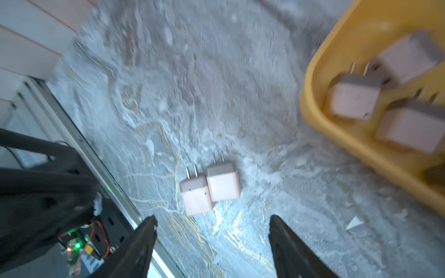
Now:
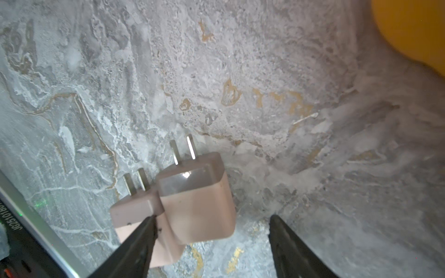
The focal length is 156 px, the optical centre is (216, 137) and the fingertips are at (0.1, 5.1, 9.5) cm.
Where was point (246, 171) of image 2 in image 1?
[247, 171]
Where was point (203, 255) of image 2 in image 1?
[221, 215]
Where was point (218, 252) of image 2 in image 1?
[230, 213]
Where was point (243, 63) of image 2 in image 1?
[248, 120]
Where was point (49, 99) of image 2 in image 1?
[143, 124]
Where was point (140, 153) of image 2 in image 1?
[192, 158]
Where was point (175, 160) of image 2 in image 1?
[214, 162]
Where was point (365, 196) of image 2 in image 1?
[301, 186]
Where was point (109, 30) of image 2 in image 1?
[184, 96]
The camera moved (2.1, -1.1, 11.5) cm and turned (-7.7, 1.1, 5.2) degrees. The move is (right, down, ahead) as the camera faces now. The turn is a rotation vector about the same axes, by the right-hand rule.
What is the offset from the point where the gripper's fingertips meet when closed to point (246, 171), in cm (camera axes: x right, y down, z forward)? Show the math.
Same point in image 1: (247, 171)
Lens distortion: small, but non-square pixels can throw off triangulation
Depth ≈ 10.6 cm
Right of the camera ≈ 2.0 cm
Down from the camera ≈ 2.1 cm
Offset = (right, down, depth) - fingertips = (2.0, 2.1, 10.6) - (0.1, 5.1, 9.5) = (1.9, -3.0, 1.1) cm
Between the fingers? no
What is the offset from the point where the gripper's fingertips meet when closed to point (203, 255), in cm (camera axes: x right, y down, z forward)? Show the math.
Same point in image 1: (221, 215)
Lens distortion: small
Without the rotation = (221, 215) rotated by (7.7, -1.1, -5.2) degrees = (224, 190)
Parallax in y = 190 - 255 = -65 px
Pixels from centre = 190 - 137 = 53 px
Depth = (focal length × move down - pixels from centre × move ahead) / parallax = (156 × (-1.1) - 53 × 11.5) / (-65) = (-171.6 - 609.5) / (-65) = -781.1 / (-65) = 12.0 cm
Right of the camera ≈ -1.0 cm
Down from the camera ≈ 8.5 cm
Offset = (right, down, depth) - fingertips = (-1.0, 8.5, 12.0) - (0.1, 5.1, 9.5) = (-1.1, 3.4, 2.5) cm
Between the fingers? no
